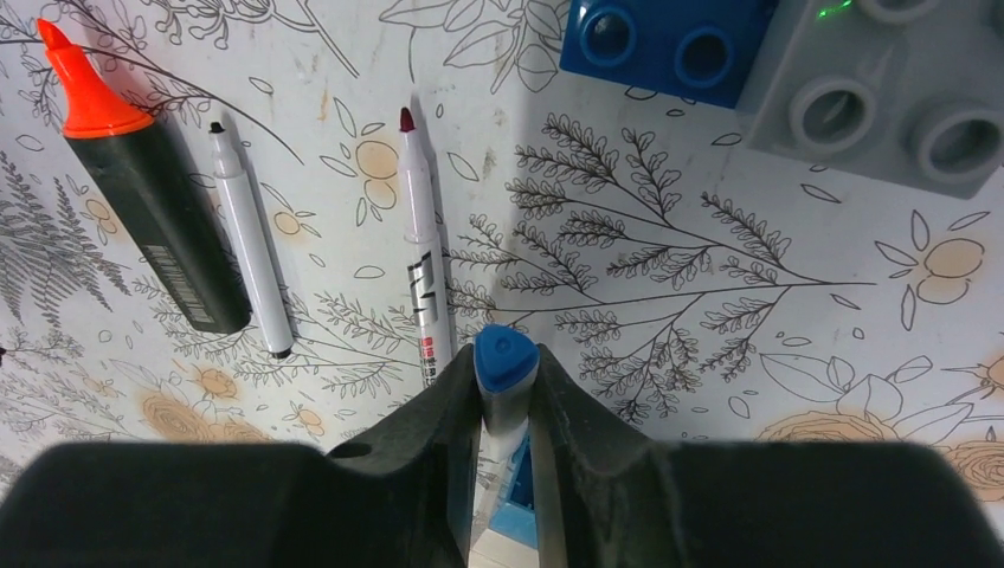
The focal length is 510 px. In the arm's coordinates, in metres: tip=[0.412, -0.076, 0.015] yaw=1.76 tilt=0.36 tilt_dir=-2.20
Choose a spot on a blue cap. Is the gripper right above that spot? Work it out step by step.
Blue cap: pixel (507, 354)
Where the gripper would land: (513, 328)
Error right in the picture ≈ 0.007 m
Error up in the picture ≈ 0.021 m, after correcting for the viewing angle (in raw pixels, the point is below the landing spot)
Picture right, in the arm's axes = (cos(yaw), sin(yaw)) = (cos(1.76), sin(1.76)) = (-0.188, 0.982)
Picture up, in the arm's axes = (-sin(yaw), cos(yaw)) = (-0.982, -0.188)
Move = error right × picture right + error up × picture up = 0.007 × (-0.188, 0.982) + 0.021 × (-0.982, -0.188) = (-0.022, 0.003) m
New position = tip + move = (0.412, -0.076) + (-0.022, 0.003) = (0.390, -0.073) m
Length of the move = √((-0.022)² + 0.003²) = 0.022 m
Lined up (within 0.02 m)? 0.022 ≥ 0.02, so no
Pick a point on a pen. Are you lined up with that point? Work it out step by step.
Pen: pixel (231, 176)
Where the gripper would land: (513, 328)
Error right in the picture ≈ -0.082 m
Error up in the picture ≈ 0.044 m
Picture right, in the arm's axes = (cos(yaw), sin(yaw)) = (cos(1.76), sin(1.76)) = (-0.188, 0.982)
Picture up, in the arm's axes = (-sin(yaw), cos(yaw)) = (-0.982, -0.188)
Move = error right × picture right + error up × picture up = -0.082 × (-0.188, 0.982) + 0.044 × (-0.982, -0.188) = (-0.028, -0.089) m
New position = tip + move = (0.412, -0.076) + (-0.028, -0.089) = (0.384, -0.165) m
Length of the move = √((-0.028)² + (-0.089)²) = 0.093 m
Lined up (within 0.02 m)? 0.093 ≥ 0.02, so no
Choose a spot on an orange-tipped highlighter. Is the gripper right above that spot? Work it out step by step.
Orange-tipped highlighter: pixel (116, 136)
Where the gripper would land: (513, 328)
Error right in the picture ≈ -0.107 m
Error up in the picture ≈ 0.057 m
Picture right, in the arm's axes = (cos(yaw), sin(yaw)) = (cos(1.76), sin(1.76)) = (-0.188, 0.982)
Picture up, in the arm's axes = (-sin(yaw), cos(yaw)) = (-0.982, -0.188)
Move = error right × picture right + error up × picture up = -0.107 × (-0.188, 0.982) + 0.057 × (-0.982, -0.188) = (-0.036, -0.116) m
New position = tip + move = (0.412, -0.076) + (-0.036, -0.116) = (0.376, -0.192) m
Length of the move = √((-0.036)² + (-0.116)²) = 0.121 m
Lined up (within 0.02 m)? 0.121 ≥ 0.02, so no
